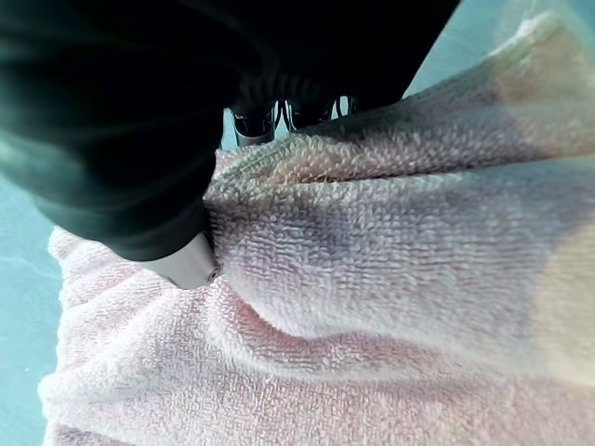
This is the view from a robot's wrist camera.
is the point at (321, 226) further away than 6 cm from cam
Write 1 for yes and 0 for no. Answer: 1
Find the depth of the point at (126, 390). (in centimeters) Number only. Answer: 10.8
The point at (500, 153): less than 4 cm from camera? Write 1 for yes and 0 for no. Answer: 0
